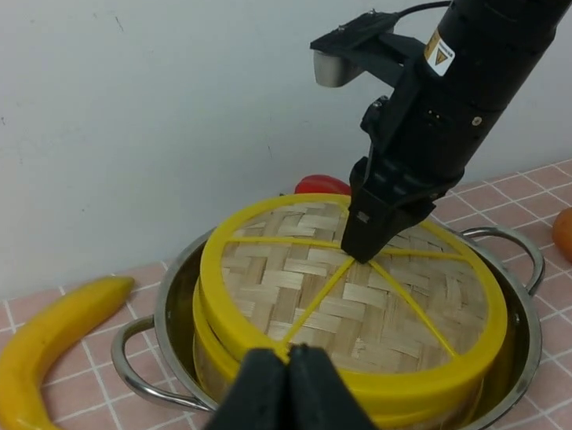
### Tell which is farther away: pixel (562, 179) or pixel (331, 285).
pixel (562, 179)

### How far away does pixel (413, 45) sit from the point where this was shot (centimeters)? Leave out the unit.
42.5

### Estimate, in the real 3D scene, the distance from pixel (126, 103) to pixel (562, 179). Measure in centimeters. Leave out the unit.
52.0

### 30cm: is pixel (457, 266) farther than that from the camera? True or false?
True

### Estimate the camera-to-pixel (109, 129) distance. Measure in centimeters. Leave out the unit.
57.9

